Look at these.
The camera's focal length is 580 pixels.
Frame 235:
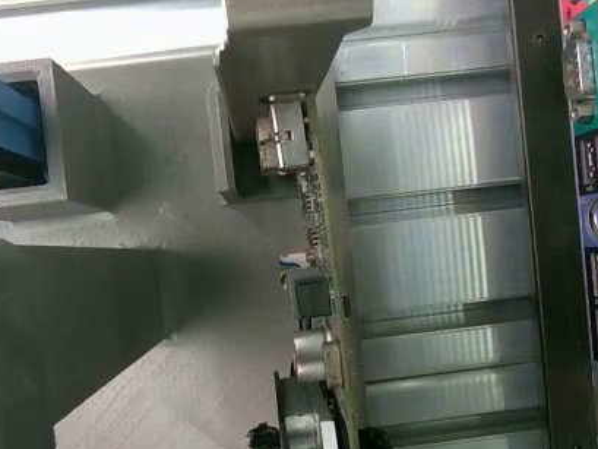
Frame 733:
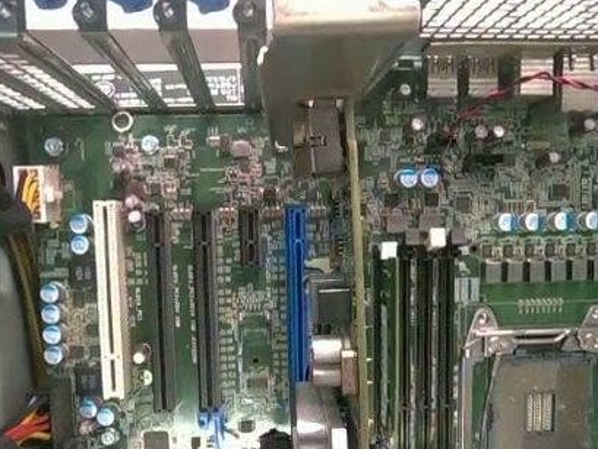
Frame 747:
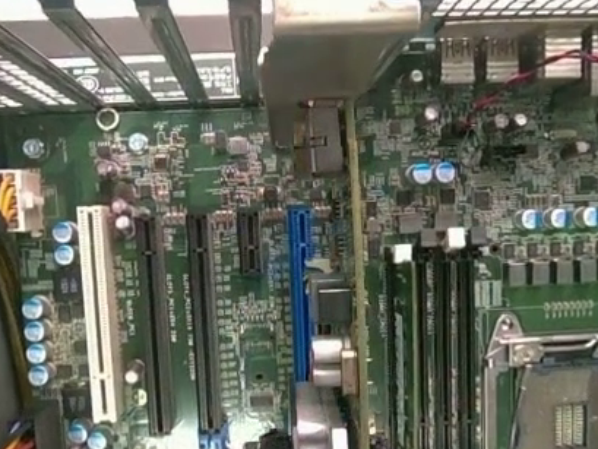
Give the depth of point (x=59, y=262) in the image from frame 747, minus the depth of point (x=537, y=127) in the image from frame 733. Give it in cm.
-4.3 cm
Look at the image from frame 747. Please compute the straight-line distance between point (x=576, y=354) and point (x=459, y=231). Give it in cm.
8.1 cm
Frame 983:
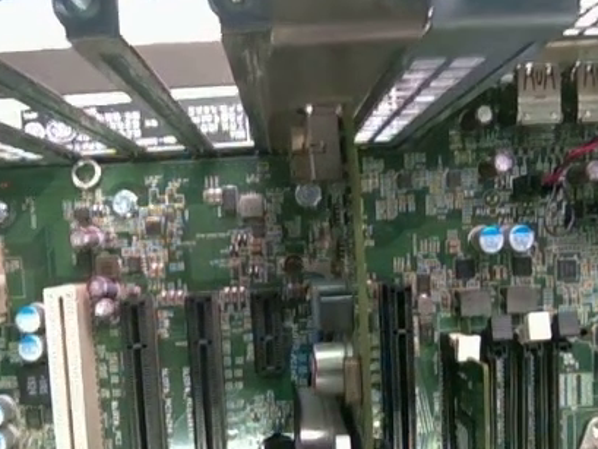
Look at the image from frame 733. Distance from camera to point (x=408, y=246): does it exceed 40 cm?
nope
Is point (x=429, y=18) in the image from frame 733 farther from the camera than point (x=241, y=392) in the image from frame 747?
nope
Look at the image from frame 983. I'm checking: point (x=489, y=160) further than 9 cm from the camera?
yep
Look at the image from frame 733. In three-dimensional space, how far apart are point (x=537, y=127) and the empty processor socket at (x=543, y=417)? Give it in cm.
13.7 cm
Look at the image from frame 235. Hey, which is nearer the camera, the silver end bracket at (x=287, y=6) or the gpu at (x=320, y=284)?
the silver end bracket
